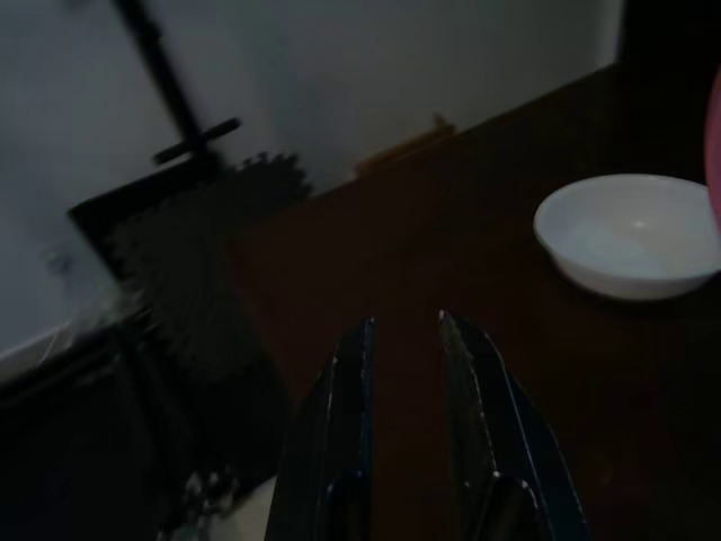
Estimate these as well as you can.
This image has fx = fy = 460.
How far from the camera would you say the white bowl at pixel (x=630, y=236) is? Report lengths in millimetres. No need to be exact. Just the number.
427
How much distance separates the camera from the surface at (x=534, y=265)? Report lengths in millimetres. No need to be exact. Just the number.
426
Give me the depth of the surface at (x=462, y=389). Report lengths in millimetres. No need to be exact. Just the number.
84
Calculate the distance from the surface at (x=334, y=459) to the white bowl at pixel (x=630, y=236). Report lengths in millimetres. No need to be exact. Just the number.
440
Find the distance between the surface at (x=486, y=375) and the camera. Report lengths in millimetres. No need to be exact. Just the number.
81
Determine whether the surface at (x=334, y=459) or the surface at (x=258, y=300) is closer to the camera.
surface at (x=334, y=459)
